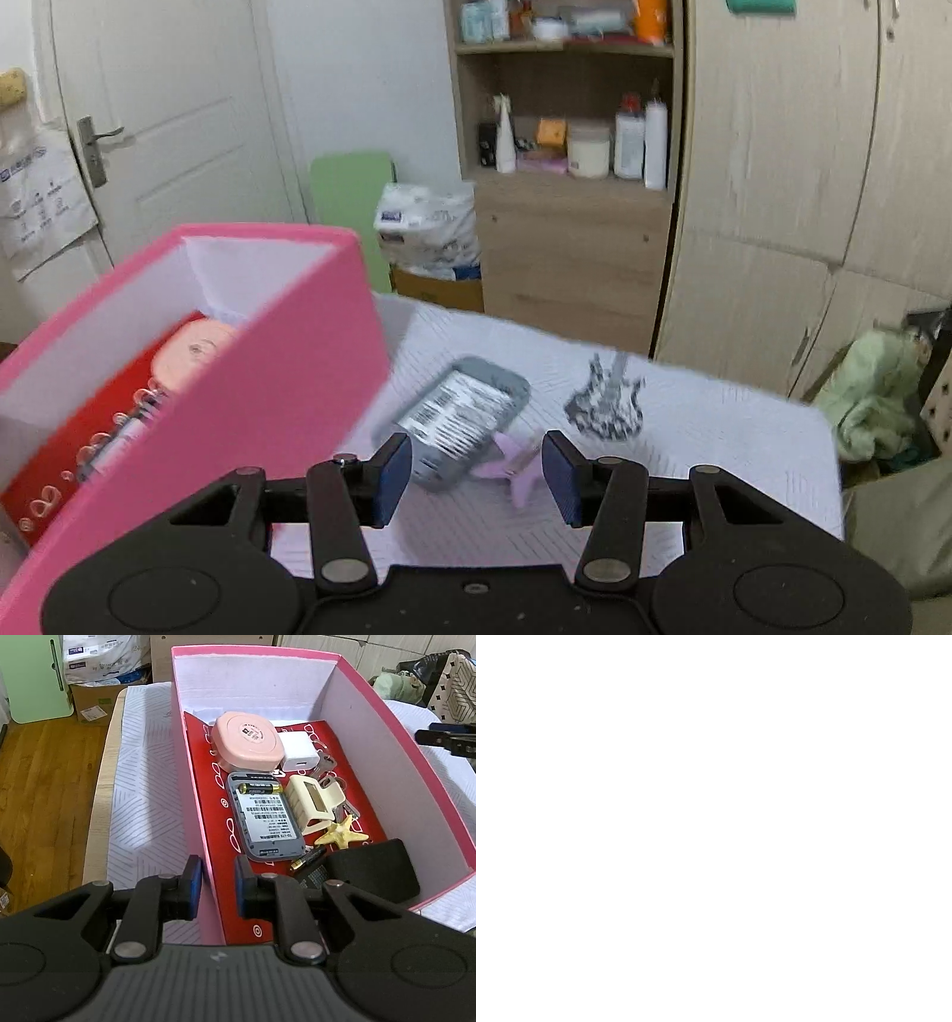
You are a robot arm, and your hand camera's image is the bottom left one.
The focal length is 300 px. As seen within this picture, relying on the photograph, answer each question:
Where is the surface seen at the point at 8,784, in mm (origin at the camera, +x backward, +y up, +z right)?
(-1045, 165, -1011)

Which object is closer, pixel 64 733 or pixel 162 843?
pixel 162 843

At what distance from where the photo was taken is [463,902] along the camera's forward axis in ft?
0.938

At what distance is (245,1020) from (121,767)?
31.6 cm

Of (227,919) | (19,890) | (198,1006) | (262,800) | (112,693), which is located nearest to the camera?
(198,1006)

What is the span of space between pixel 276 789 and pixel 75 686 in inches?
45.75

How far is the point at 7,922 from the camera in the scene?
6.0 centimetres

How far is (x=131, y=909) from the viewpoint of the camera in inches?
3.06

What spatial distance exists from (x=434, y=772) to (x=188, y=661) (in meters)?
0.270

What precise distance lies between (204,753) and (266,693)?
117mm

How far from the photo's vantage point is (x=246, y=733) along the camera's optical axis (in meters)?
0.315

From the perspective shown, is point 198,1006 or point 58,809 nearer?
point 198,1006

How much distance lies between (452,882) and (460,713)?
2.838ft

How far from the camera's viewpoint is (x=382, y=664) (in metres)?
1.078

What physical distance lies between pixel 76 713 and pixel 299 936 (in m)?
1.600

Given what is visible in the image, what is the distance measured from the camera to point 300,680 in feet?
1.110

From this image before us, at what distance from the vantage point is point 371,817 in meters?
0.312

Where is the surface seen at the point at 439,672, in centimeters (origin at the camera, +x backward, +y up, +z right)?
(-80.2, 52.5, 74.4)

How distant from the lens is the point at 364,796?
32.6cm

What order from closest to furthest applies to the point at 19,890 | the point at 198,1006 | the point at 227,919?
the point at 198,1006 < the point at 227,919 < the point at 19,890

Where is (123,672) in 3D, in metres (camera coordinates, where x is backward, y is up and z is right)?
(-1.057, 0.630, -0.464)

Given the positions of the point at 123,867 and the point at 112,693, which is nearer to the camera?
the point at 123,867

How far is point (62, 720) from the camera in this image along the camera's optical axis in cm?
126.9
